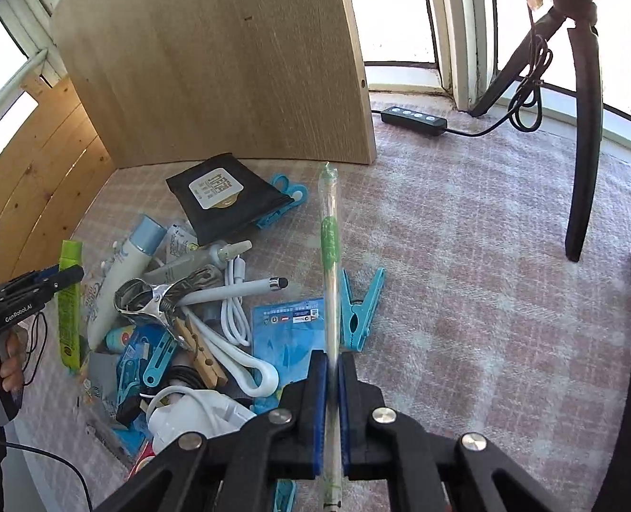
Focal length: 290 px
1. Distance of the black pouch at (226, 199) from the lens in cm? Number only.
23.5
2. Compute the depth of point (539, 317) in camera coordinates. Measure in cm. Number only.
14.0
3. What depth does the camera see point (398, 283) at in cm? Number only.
18.4
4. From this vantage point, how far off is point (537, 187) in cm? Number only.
18.3
